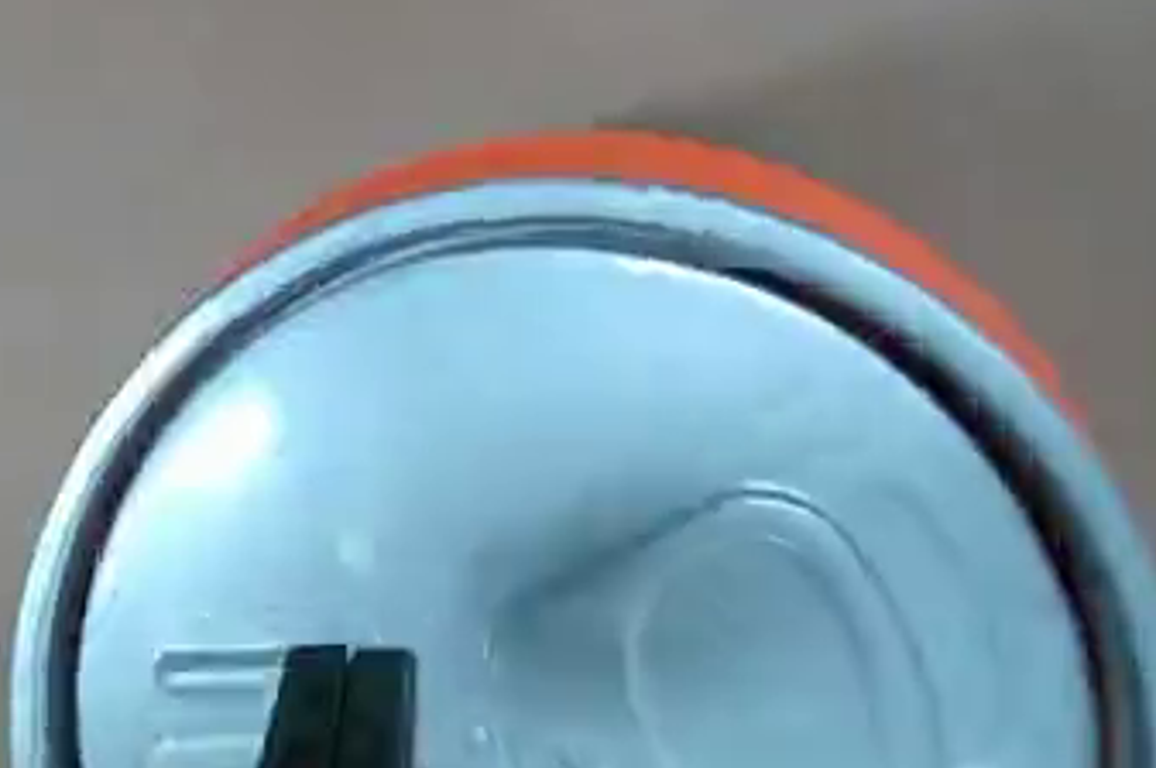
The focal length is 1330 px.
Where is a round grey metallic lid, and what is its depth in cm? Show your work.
Pixel: (728, 591)
Edge pixels: (82, 463), (1147, 664)
Span in the image = √((1147 - 82)² + (664 - 463)²) = 1084 px
True span ≈ 13.1 cm
Distance = focal length × true span / span in the image = 1330 × 13.1 / 1084 = 16.1 cm
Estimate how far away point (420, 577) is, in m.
0.168
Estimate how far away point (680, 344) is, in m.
0.161
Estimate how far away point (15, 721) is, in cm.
17.7
